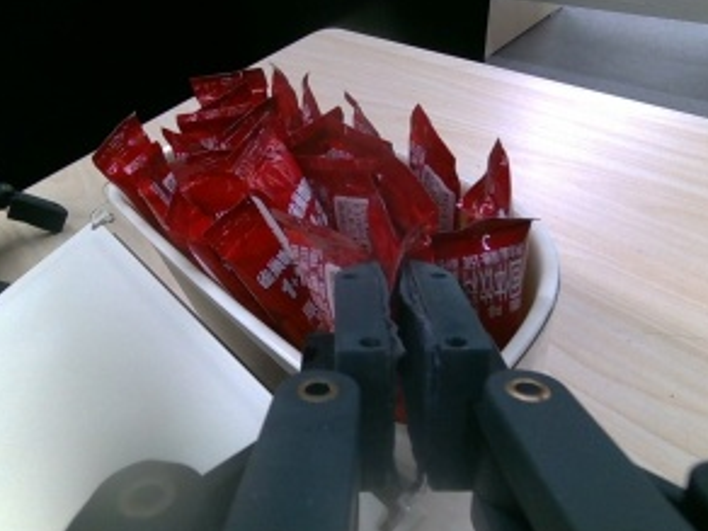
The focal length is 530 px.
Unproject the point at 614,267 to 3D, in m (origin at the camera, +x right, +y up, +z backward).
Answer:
(0.147, -0.001, -0.301)

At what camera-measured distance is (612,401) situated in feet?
0.803

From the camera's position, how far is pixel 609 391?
0.248 metres

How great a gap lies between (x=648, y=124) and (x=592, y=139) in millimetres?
44

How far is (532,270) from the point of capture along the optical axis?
0.131 m

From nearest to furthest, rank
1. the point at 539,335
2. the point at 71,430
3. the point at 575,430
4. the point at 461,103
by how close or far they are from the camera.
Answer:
the point at 575,430, the point at 539,335, the point at 71,430, the point at 461,103

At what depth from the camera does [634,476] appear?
0.178 ft

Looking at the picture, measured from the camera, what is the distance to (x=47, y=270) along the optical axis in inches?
7.61

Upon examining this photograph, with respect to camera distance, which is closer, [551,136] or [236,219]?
[236,219]

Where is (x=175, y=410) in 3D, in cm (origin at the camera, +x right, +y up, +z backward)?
(-4.8, -3.9, -14.0)

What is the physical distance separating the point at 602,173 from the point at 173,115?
0.413m

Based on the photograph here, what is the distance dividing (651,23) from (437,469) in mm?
2377

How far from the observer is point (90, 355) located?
0.162 metres

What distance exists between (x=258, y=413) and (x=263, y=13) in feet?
3.985

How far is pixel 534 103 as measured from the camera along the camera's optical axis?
1.447ft

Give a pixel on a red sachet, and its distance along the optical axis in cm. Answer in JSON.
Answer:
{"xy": [478, 267], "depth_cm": 11.6}

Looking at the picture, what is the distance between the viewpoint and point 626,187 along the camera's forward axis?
13.67 inches

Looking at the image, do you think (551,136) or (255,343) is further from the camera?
(551,136)
